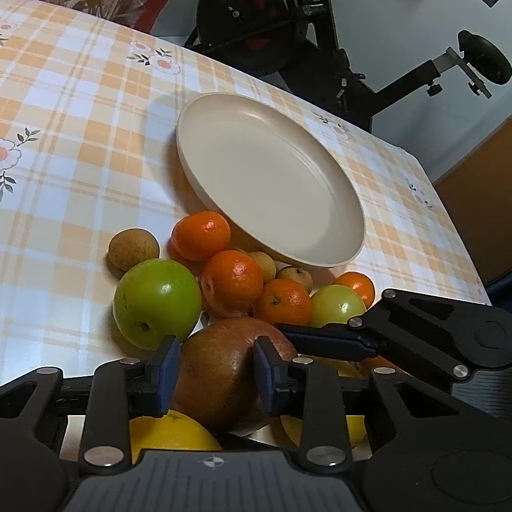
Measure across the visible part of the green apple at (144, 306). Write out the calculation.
Physical size ≈ 4.6 cm
Opposite edges: (113, 318), (198, 287)
Size in pixels = √((198 - 113)² + (318 - 287)²) = 90 px
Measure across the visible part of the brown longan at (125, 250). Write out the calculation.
Physical size ≈ 3.0 cm
Opposite edges: (107, 258), (155, 238)
Size in pixels = √((155 - 107)² + (258 - 238)²) = 52 px
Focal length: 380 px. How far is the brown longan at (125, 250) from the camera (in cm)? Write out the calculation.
Distance from the camera = focal length · physical size / size in pixels = 380 · 3.0 / 52 = 21.9 cm
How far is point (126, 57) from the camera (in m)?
0.350
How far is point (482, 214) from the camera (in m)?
0.778
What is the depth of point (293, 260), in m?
0.260
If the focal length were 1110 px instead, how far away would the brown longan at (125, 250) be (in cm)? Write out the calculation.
Distance from the camera = focal length · physical size / size in pixels = 1110 · 3.0 / 52 = 64.0 cm
